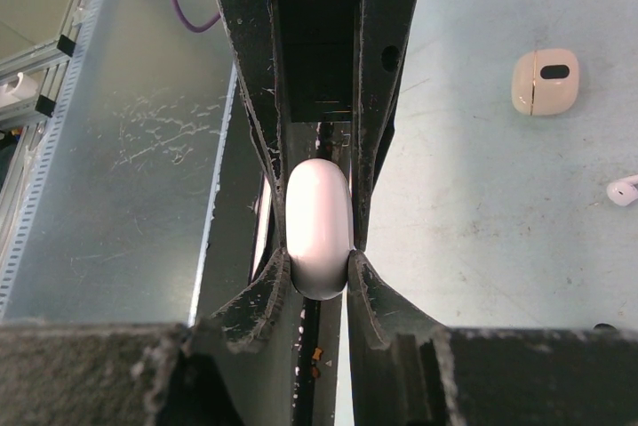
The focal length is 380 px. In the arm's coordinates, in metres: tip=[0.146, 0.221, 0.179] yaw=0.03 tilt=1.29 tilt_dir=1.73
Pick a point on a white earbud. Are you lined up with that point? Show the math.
White earbud: pixel (622, 190)
Going straight down, the gripper lands at: (321, 259)
Error right in the image ≈ 0.149 m
Error up in the image ≈ 0.068 m
Image right, in the arm's axes = (cos(yaw), sin(yaw)) = (cos(0.03), sin(0.03)) = (1.000, 0.030)
Image up, in the arm's axes = (-sin(yaw), cos(yaw)) = (-0.030, 1.000)
Move = error right · image right + error up · image up = 0.149 · (1.000, 0.030) + 0.068 · (-0.030, 1.000) = (0.147, 0.072) m
Goal = tip + move = (0.146, 0.221) + (0.147, 0.072) = (0.293, 0.293) m
Distance to move = √(0.147² + 0.072²) = 0.164 m
Lined up (within 0.02 m)? 0.164 ≥ 0.02, so no
